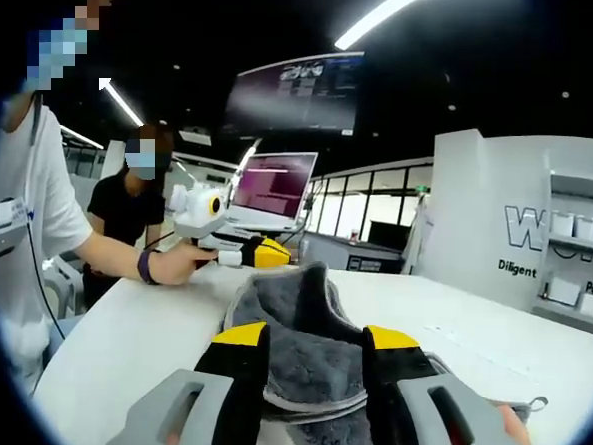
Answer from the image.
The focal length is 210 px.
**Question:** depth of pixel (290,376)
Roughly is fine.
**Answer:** 15 cm

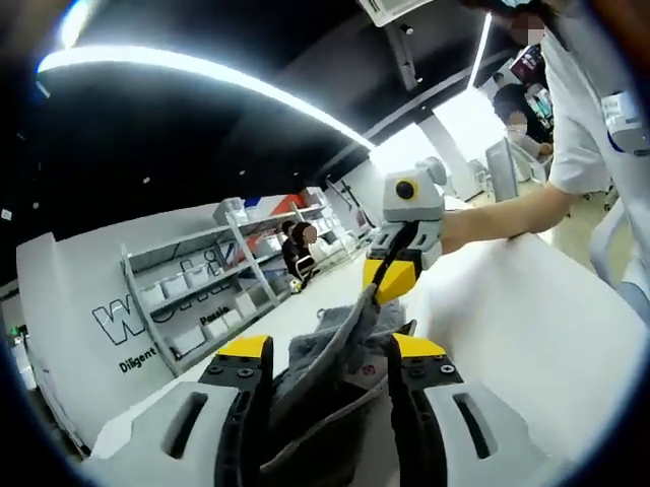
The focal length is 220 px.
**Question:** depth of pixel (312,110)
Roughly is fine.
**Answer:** 249 cm

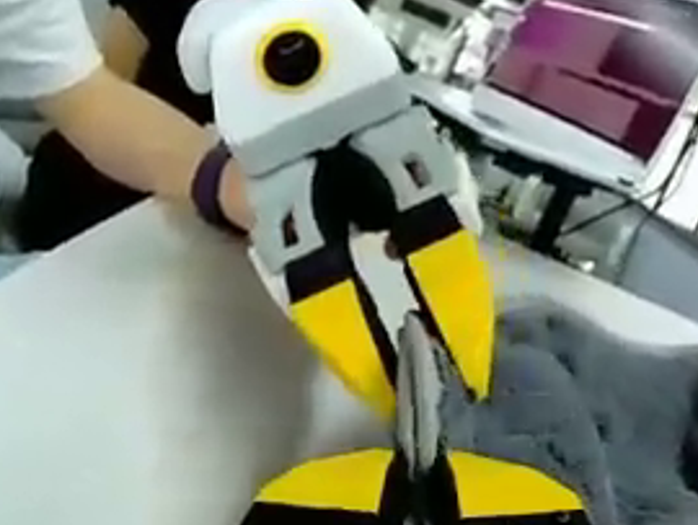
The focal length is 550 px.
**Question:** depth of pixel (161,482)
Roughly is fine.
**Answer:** 16 cm

